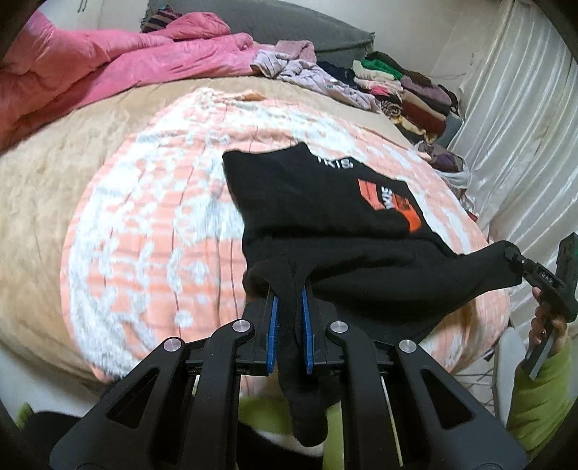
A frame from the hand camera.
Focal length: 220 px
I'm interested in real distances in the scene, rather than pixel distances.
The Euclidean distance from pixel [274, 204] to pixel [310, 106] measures sixty-one centimetres.
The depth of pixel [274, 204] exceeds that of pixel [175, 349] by twenty-one centimetres.
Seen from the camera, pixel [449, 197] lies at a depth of sixty-two centimetres.
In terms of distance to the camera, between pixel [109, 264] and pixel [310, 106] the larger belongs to pixel [310, 106].
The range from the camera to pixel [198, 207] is twenty-five centimetres.
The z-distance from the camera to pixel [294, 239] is twenty-six centimetres.
